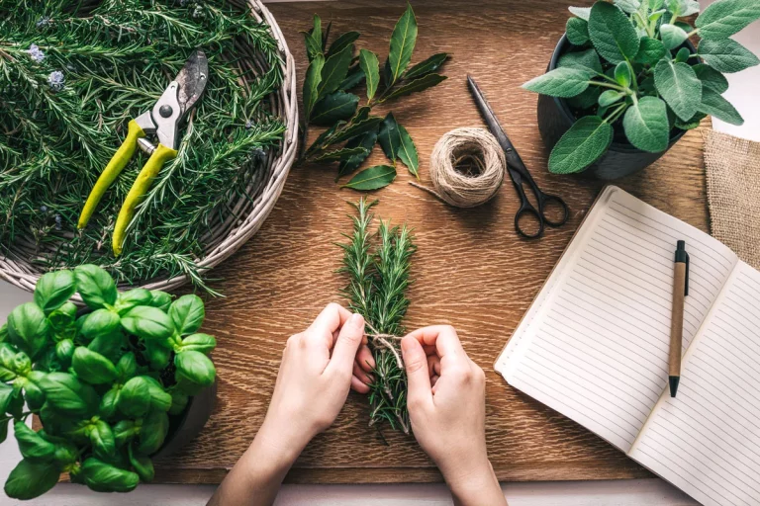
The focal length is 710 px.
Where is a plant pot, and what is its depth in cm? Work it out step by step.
Pixel: (617, 149)
Edge pixels: (538, 96), (643, 167)
Apparent size = sqrt((643 - 538)^2 + (167 - 96)^2) = 127 px
Physical size: about 11.3 cm
Distance from the camera = focal length * physical size / apparent size = 710 * 11.3 / 127 = 63.2 cm
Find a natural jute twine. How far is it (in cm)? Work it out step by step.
Pixel: (466, 167)
Edge pixels: (441, 200), (491, 134)
Apparent size = sqrt((491 - 441)^2 + (200 - 134)^2) = 83 px
Physical size: about 7.6 cm
Distance from the camera = focal length * physical size / apparent size = 710 * 7.6 / 83 = 65.0 cm
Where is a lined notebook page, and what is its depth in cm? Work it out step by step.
Pixel: (613, 317)
Edge pixels: (559, 410), (670, 216)
Apparent size = sqrt((670 - 559)^2 + (410 - 216)^2) = 224 px
Physical size: about 21.4 cm
Distance from the camera = focal length * physical size / apparent size = 710 * 21.4 / 224 = 67.8 cm
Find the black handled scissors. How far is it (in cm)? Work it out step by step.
Pixel: (521, 176)
Edge pixels: (469, 77), (550, 225)
Apparent size = sqrt((550 - 469)^2 + (225 - 77)^2) = 169 px
Physical size: about 16.5 cm
Distance from the camera = focal length * physical size / apparent size = 710 * 16.5 / 169 = 69.3 cm
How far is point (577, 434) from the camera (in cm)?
67.0
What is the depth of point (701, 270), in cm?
67.9
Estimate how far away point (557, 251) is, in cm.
69.2
